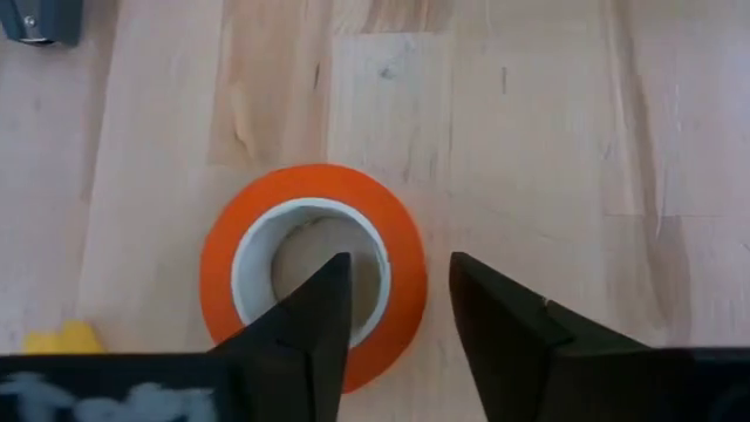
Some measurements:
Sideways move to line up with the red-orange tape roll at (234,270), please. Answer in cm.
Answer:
Measured left/right from the fingertips, the red-orange tape roll at (234,270) sits 4.5 centimetres to the left.
